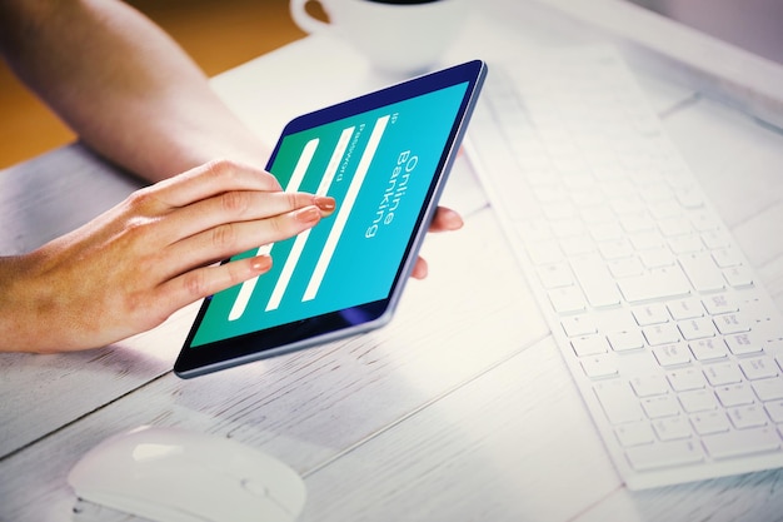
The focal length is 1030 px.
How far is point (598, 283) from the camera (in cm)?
56.2
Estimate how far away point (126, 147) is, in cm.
66.9
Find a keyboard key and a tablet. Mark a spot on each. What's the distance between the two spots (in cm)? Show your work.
Keyboard key: at (664, 455), depth ≈ 49.7 cm
Tablet: at (362, 228), depth ≈ 53.9 cm
Difference in the image plane ≈ 18.3 cm
Depth difference = 53.9 - 49.7 = 4.2 cm
Total distance = √(difference in the image plane² + depth difference²) = √(18.3² + 4.2²) = 18.8 cm
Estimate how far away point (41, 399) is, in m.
0.561
